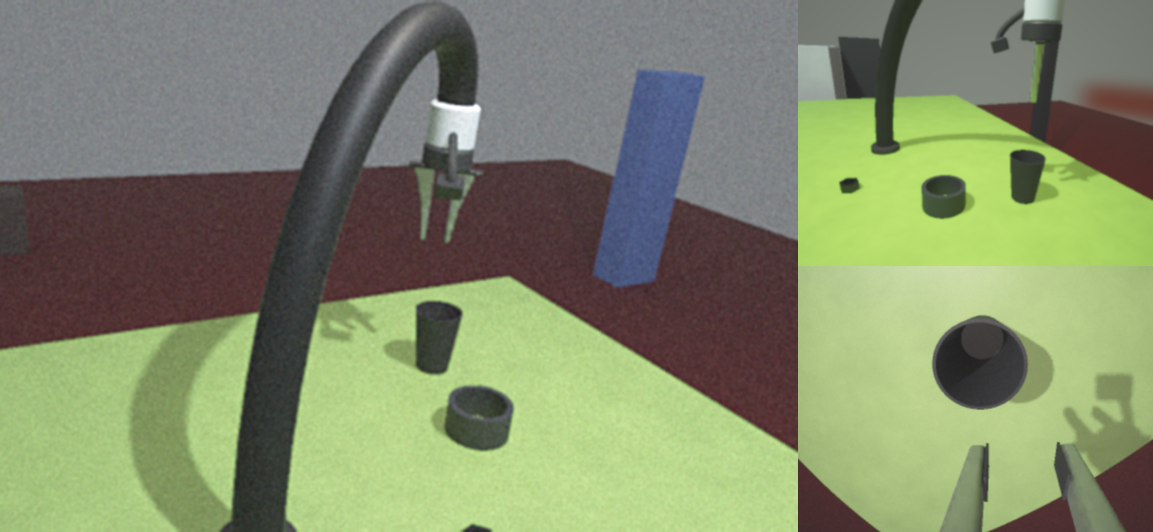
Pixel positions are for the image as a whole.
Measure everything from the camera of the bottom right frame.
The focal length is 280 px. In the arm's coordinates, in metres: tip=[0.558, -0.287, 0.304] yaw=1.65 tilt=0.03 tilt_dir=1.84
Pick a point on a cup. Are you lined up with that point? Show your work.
Cup: at (979, 363)
Spot straight below the gripper: (1000, 337)
Error right in the image ≈ -0.024 m
Error up in the image ≈ -0.027 m
Image right, in the arm's axes = (cos(yaw), sin(yaw)) = (cos(1.65), sin(1.65)) = (-0.079, 0.997)
Image up, in the arm's axes = (-sin(yaw), cos(yaw)) = (-0.997, -0.079)
Move = error right * image right + error up * image up = -0.024 * (-0.079, 0.997) + (-0.027) * (-0.997, -0.079) = (0.029, -0.022) m
Goal = tip + move = (0.558, -0.287) + (0.029, -0.022) = (0.587, -0.309) m
Distance to move = sqrt(0.029^2 + (-0.022)^2) = 0.036 m
Lined up (within 0.02 m)? 0.036 >= 0.02, so no
